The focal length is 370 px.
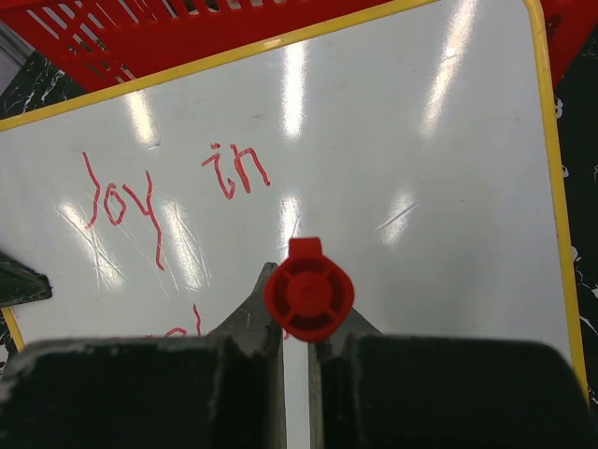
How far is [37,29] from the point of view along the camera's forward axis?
27.8 cm

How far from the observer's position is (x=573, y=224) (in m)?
0.301

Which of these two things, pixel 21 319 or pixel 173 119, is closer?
pixel 173 119

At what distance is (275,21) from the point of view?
232 mm

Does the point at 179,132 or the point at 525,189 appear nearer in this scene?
the point at 525,189

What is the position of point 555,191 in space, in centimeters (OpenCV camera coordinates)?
(12.7, -1.9, 18.1)

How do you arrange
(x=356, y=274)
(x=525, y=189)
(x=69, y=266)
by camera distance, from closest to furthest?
1. (x=525, y=189)
2. (x=356, y=274)
3. (x=69, y=266)

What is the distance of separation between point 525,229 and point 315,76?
0.138 m

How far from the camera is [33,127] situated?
0.223 meters

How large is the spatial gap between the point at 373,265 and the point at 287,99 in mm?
107

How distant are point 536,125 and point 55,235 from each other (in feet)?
0.953

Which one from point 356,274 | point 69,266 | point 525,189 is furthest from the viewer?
point 69,266

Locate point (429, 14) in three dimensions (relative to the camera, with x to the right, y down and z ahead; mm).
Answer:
(62, -105, 178)

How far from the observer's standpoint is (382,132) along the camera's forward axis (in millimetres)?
201

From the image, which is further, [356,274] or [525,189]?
[356,274]

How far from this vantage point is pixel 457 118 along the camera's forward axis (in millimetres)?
187

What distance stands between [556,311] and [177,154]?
23.3cm

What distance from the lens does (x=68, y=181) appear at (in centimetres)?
23.3

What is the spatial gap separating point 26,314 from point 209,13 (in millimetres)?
237

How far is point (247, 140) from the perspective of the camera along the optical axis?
219 mm

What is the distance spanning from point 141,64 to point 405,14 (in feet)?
0.703

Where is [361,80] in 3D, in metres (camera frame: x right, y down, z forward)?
(0.031, -0.079, 0.196)

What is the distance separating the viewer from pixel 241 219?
226 mm
